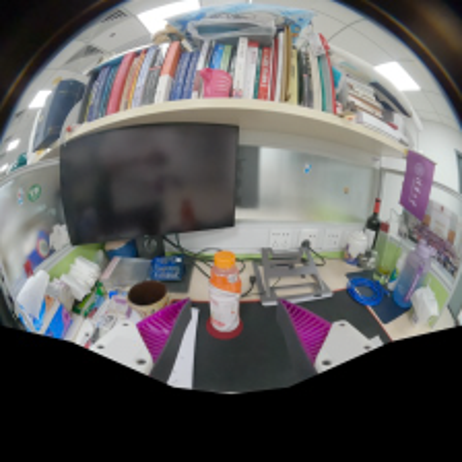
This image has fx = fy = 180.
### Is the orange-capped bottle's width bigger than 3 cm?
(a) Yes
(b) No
a

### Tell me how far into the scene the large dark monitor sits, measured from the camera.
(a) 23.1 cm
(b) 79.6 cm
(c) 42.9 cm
c

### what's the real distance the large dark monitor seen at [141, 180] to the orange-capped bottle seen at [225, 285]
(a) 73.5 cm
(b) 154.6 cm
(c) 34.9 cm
c

